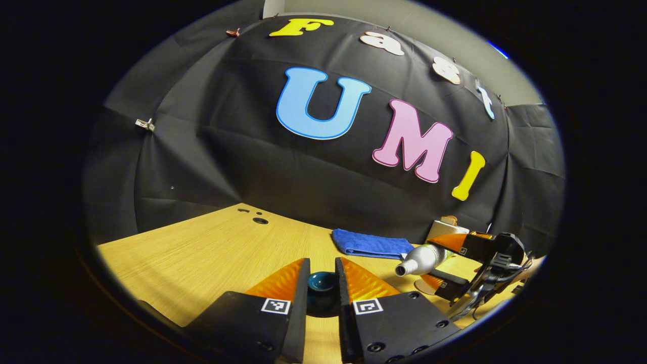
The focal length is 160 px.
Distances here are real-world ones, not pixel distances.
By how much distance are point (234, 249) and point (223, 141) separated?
51.5cm

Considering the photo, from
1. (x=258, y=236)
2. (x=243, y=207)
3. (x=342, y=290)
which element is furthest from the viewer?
(x=243, y=207)

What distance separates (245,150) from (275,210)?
31.7cm

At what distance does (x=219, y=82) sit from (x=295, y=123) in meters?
0.461

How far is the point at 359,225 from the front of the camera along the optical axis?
701 mm

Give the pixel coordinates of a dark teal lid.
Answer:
(322, 281)

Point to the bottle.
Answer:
(422,260)

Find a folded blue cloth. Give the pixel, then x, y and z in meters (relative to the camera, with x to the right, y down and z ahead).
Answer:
(371,243), at (0.155, 0.229, 0.521)

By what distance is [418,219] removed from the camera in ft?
2.348

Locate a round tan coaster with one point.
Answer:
(423, 287)

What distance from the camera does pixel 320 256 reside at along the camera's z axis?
400 millimetres

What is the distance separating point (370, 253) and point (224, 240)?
1.357ft

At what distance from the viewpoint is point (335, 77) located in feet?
1.809

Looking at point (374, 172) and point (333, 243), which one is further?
point (374, 172)

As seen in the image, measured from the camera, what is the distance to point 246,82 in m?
0.500

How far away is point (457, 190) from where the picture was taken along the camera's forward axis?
2.248 ft

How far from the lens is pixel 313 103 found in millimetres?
576

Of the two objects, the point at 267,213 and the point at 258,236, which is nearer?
the point at 258,236

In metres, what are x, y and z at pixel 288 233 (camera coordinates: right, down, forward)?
(-0.125, 0.178, 0.506)

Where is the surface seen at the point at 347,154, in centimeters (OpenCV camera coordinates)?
(8.0, -14.1, 63.3)

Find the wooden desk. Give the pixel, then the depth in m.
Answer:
[202,253], 0.211 m

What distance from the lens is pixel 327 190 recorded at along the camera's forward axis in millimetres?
665
